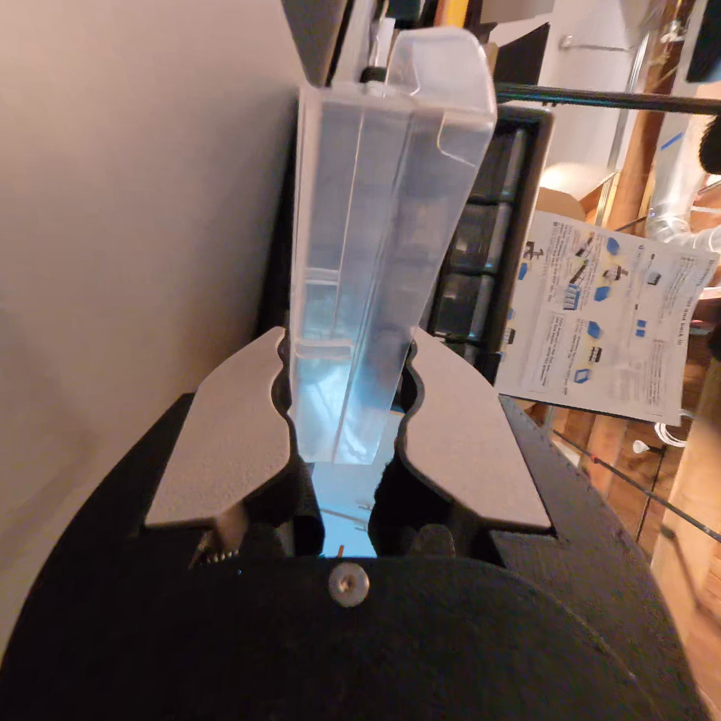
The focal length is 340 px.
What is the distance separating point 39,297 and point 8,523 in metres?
0.089

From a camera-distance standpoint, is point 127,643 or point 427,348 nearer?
point 127,643

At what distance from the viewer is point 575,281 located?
0.531 metres

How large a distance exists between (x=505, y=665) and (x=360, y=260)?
83 mm

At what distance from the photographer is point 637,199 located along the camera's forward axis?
13.879 feet

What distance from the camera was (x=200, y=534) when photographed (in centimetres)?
6.0

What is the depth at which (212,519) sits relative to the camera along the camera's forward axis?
6.2cm

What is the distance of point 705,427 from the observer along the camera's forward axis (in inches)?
103.50

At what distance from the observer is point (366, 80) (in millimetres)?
468

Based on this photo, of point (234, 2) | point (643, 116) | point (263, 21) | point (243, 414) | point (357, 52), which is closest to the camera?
point (243, 414)

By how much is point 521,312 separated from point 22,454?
1.831 feet

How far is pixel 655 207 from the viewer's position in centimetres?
283.3

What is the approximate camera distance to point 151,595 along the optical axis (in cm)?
4.9

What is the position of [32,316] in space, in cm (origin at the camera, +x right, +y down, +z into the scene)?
(-12.0, -1.6, 11.8)

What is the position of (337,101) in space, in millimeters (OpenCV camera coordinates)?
(-5, -54, 69)

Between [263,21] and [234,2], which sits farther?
[263,21]

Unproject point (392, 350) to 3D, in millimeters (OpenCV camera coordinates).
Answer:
(10, -4, 114)

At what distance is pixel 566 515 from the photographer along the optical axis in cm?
6.6

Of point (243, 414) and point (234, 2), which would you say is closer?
point (243, 414)

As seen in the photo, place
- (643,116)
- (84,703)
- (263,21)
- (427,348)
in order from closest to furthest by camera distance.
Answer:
(84,703)
(427,348)
(263,21)
(643,116)

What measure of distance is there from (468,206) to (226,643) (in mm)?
320

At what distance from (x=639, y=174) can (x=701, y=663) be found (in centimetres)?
485.4
